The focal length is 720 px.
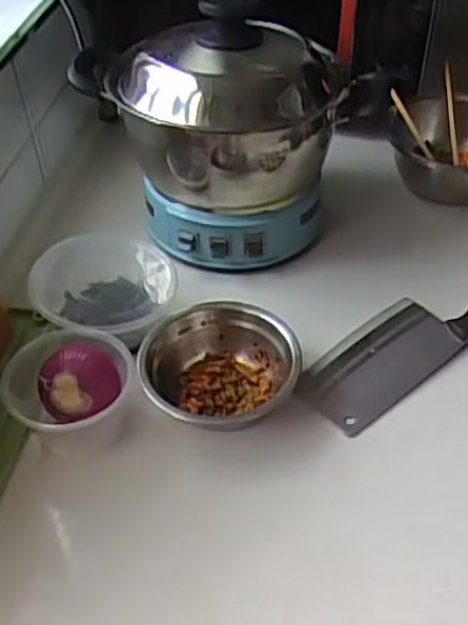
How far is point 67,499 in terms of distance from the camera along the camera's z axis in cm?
64.8

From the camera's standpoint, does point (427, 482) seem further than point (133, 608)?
Yes

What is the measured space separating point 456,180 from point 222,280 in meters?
0.318

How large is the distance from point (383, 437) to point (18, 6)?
70.1 cm

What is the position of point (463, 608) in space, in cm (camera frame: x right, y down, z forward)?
(18.1, 23.4, 55.5)

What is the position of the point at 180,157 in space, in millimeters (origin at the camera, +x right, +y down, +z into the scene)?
(-57, -165, 781)

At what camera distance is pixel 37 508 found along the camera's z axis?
64.6cm

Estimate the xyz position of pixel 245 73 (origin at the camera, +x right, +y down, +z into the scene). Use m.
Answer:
(0.012, -0.234, 0.717)

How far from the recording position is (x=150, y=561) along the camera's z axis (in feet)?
1.991

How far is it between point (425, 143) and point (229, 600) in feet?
2.259

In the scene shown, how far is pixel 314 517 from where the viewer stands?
2.042 ft

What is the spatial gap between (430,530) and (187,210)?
0.426 m

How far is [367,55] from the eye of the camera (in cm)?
99.0

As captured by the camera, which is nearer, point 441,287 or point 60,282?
point 60,282

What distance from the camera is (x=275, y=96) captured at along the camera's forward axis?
2.421ft

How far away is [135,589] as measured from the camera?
59.0 centimetres

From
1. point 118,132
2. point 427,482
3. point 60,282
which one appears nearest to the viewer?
point 427,482

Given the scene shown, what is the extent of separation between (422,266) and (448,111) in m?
0.241

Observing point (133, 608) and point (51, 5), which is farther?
point (51, 5)

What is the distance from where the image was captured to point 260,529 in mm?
618

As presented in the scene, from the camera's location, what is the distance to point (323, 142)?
847 millimetres

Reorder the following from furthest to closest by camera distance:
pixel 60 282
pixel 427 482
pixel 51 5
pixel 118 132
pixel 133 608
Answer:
pixel 118 132 > pixel 51 5 > pixel 60 282 > pixel 427 482 > pixel 133 608

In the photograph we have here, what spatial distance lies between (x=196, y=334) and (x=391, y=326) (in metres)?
0.211
